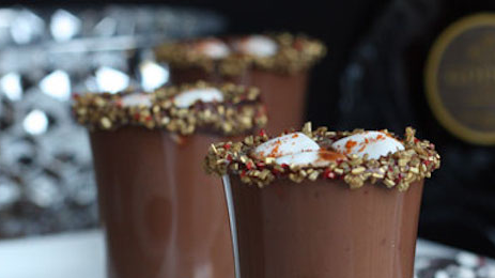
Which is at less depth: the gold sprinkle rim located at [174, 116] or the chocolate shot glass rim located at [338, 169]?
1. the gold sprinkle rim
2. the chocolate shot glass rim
2
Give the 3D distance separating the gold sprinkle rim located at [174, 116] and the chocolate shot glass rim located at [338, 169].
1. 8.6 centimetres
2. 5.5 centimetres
1
